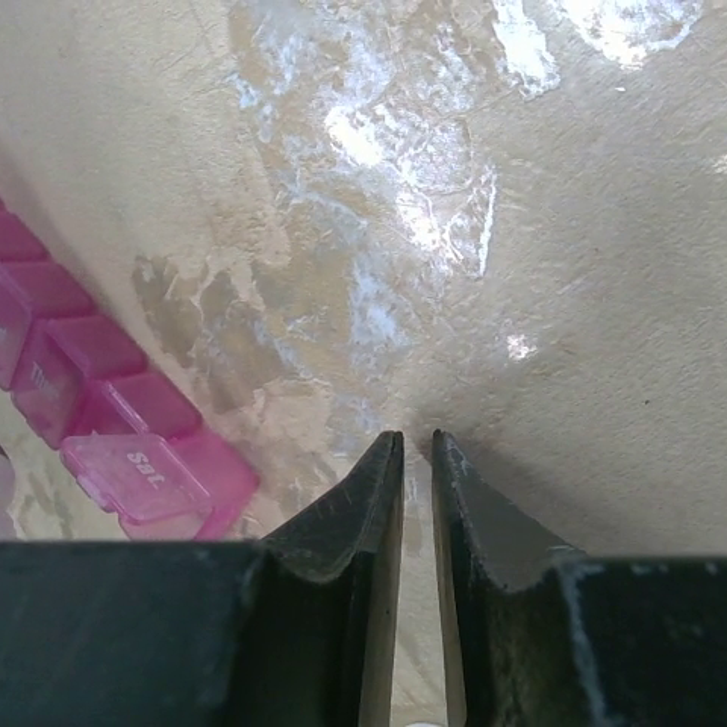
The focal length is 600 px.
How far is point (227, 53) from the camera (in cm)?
16.0
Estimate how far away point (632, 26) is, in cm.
11.8
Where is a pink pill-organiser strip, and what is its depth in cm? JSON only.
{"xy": [138, 446], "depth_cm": 16.7}
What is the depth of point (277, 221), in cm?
16.4
